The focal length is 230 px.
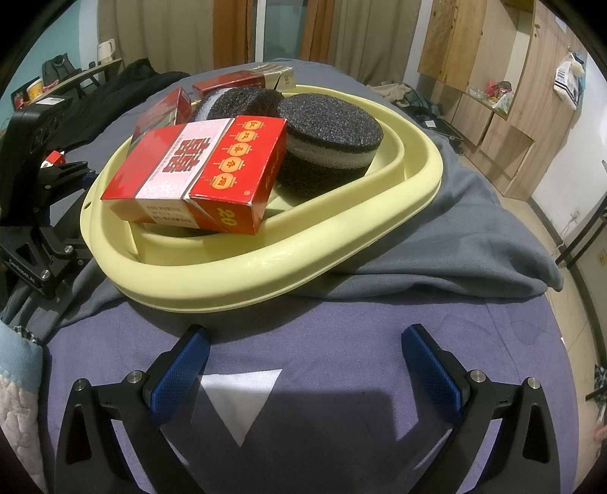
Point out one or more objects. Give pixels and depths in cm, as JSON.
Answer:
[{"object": "crowded yellow basin", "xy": [266, 274], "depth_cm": 7.9}]

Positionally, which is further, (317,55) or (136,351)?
(317,55)

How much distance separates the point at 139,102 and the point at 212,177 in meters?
1.073

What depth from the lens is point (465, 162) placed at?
1.512 meters

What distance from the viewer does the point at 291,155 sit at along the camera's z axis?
12.2 cm

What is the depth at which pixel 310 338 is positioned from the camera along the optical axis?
0.112 metres

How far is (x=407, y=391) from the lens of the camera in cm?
9.6

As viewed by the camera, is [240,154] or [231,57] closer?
[240,154]

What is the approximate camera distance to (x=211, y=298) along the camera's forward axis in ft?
0.253

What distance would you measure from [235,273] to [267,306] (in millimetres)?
47

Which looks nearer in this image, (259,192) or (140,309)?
(259,192)

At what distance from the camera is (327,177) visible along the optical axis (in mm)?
129

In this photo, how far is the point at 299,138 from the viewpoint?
11.3cm

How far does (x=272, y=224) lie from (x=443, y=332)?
108mm

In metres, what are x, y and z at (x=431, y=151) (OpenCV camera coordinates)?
(0.083, -0.069, 0.133)

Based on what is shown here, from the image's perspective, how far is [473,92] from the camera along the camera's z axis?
1.188 m

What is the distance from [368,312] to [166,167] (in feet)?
0.400

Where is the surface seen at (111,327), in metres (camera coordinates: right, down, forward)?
(-0.114, 0.042, 0.102)
